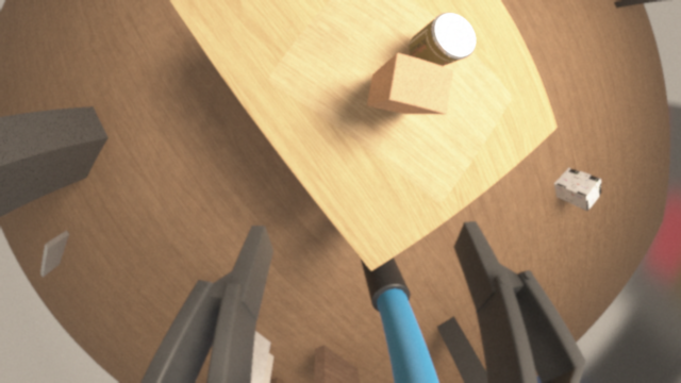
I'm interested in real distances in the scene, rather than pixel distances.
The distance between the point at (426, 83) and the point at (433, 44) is 0.09 m.
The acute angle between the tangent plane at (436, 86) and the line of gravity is 90 deg.
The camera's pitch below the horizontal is 73 deg.
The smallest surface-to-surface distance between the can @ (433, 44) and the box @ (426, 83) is 0.04 m.
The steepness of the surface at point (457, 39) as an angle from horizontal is 0 deg.
